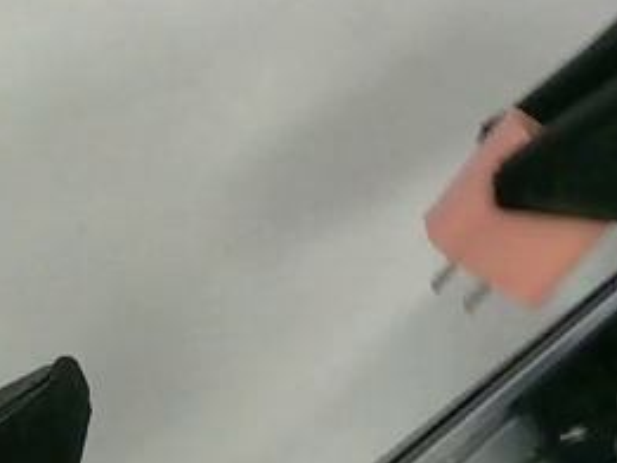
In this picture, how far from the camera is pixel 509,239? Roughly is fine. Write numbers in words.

Twenty-six centimetres

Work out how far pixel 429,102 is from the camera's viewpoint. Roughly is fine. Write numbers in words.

Fifty-eight centimetres

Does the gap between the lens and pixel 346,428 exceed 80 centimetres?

Nope

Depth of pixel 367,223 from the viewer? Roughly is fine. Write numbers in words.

Fifty-three centimetres

